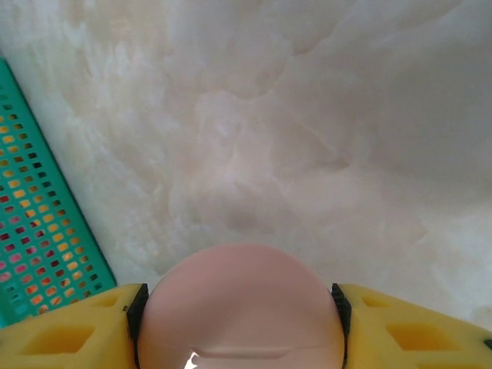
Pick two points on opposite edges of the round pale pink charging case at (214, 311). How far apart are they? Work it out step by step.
True size ≈ 4.3 cm
Opposite edges: (144, 311), (336, 311)
Size in the image = 336 - 144 = 192 px
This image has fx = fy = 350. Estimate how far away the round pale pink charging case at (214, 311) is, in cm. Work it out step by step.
Depth = focal length * true size / size in the image = 350 * 4.3 / 192 = 7.8 cm
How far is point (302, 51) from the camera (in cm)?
12.2
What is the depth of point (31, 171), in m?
0.338
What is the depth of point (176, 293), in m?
0.076
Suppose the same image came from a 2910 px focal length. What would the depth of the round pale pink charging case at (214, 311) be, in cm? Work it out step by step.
Depth = focal length * true size / size in the image = 2910 * 4.3 / 192 = 65.2 cm
